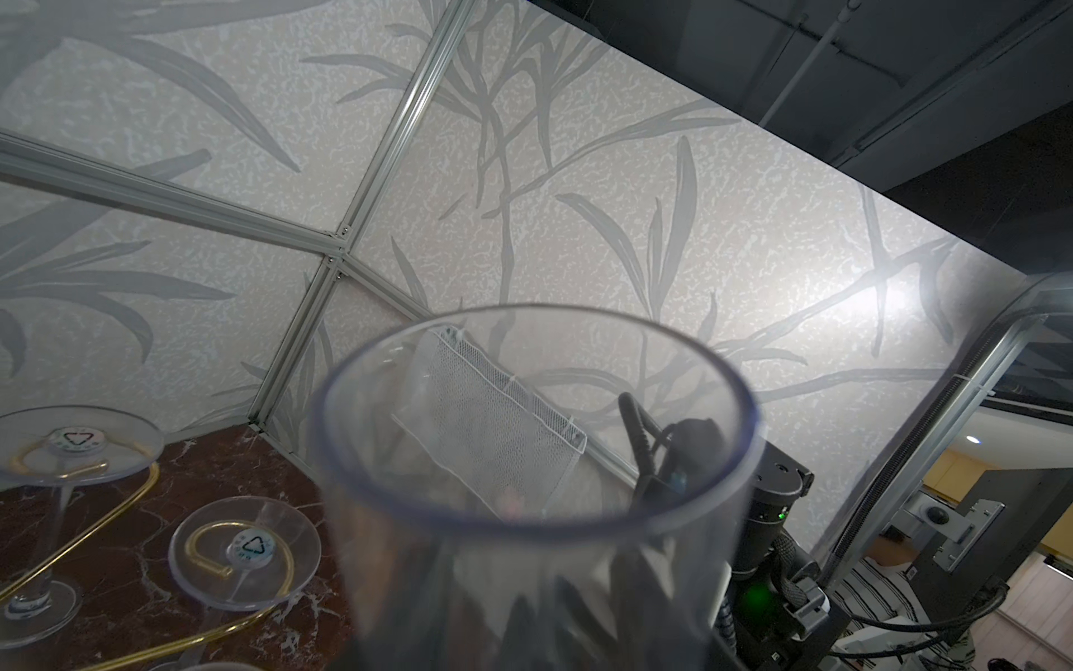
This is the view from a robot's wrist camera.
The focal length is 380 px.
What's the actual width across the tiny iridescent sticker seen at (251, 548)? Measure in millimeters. 22 millimeters
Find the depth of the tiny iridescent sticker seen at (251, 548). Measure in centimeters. 20.8 centimeters
